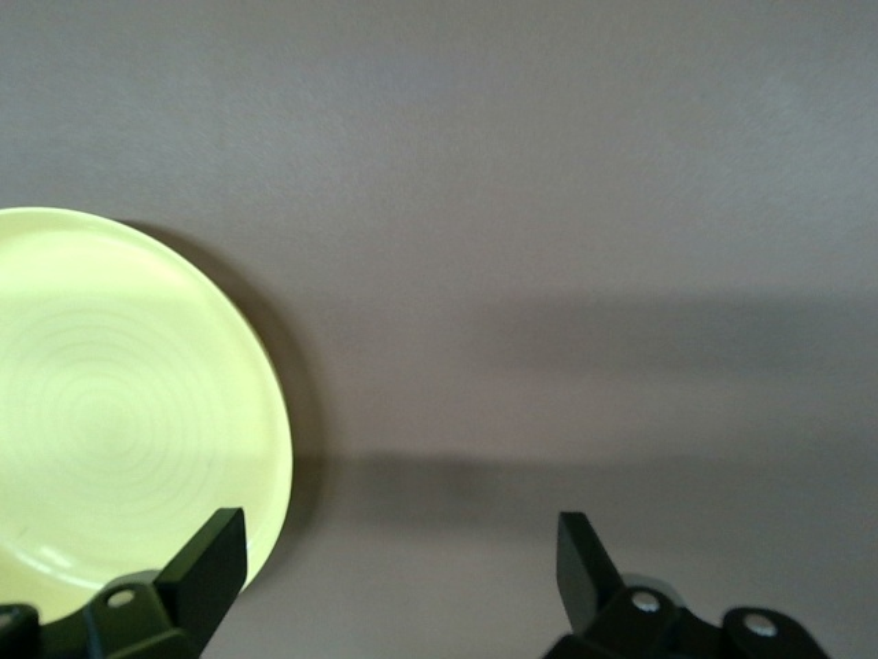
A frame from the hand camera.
| Fingers up or down in cam image for the yellow plate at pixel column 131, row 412 | up |
| left or right from the fingertips to the yellow plate | left |
| end effector advance needed to reach the yellow plate | 6.6 centimeters |
